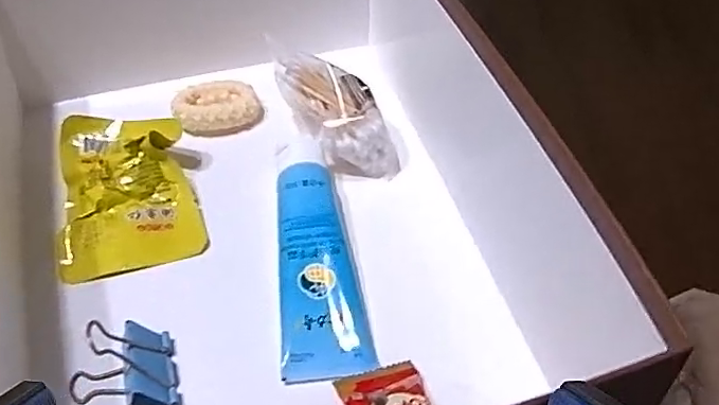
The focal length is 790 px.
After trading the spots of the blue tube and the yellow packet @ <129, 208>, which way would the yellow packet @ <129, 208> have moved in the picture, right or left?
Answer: right
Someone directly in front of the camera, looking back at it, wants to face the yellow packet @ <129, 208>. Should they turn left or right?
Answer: right
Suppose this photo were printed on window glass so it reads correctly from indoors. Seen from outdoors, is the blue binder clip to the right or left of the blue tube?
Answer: right
